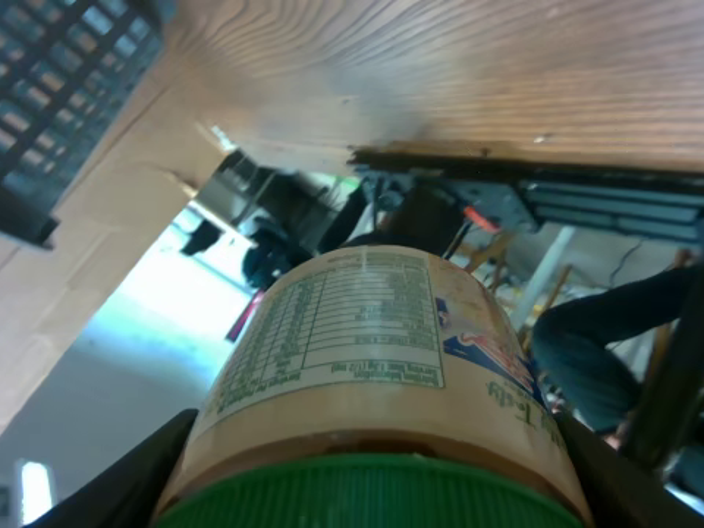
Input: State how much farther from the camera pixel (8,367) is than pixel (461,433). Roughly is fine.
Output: 70 cm
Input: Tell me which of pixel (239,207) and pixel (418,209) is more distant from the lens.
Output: Pixel (239,207)
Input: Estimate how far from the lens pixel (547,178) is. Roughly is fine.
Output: 35 cm
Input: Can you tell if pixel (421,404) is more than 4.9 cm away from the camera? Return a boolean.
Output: True
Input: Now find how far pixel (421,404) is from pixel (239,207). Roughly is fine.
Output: 403 cm
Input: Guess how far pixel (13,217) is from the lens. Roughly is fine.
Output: 45 cm
